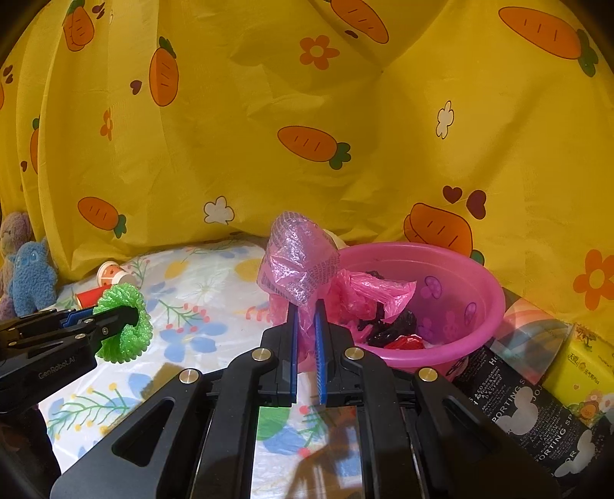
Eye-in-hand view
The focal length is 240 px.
1. What distance separates the surface at (302, 280) from the camera? Round it.
5 in
2. What distance separates the surface at (377, 209) from the camera? Round it.
22 in
3. What distance separates the surface at (289, 167) from the camera? Round it.
21 in
